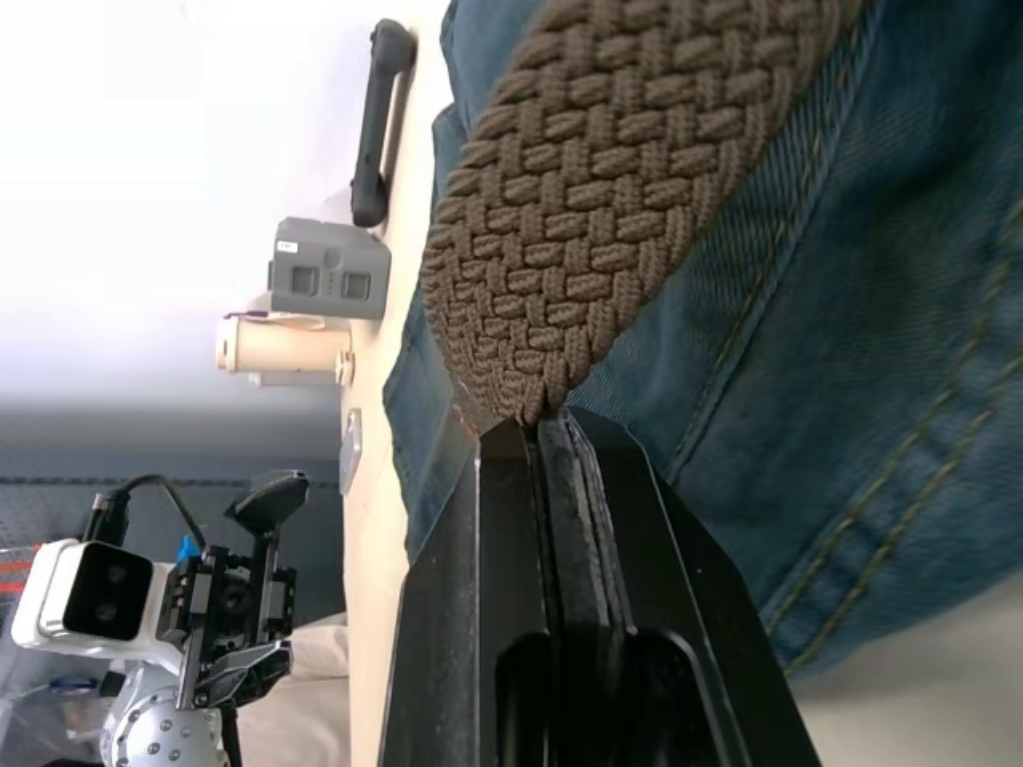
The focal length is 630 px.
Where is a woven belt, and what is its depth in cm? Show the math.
Pixel: (641, 208)
Edges: (500, 81), (704, 227)
Apparent span = √((704 − 500)² + (227 − 81)²) = 251 px
Physical span ≈ 3.1 cm
Distance = focal length × physical span ÷ apparent span = 630 × 3.1 ÷ 251 = 7.8 cm
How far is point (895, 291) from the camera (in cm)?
11.2
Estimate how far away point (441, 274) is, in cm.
8.9
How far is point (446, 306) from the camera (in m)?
0.090
